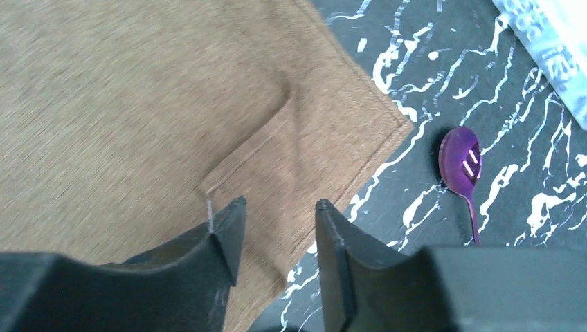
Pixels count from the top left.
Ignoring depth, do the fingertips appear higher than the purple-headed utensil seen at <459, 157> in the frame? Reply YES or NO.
NO
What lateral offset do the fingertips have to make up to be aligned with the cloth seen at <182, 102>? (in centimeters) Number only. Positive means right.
-6.3
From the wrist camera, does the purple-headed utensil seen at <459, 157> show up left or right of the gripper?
right
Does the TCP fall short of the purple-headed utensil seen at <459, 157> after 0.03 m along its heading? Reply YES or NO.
YES
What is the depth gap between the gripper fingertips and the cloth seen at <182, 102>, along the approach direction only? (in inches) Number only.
3.0
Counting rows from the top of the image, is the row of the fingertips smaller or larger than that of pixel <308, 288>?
smaller
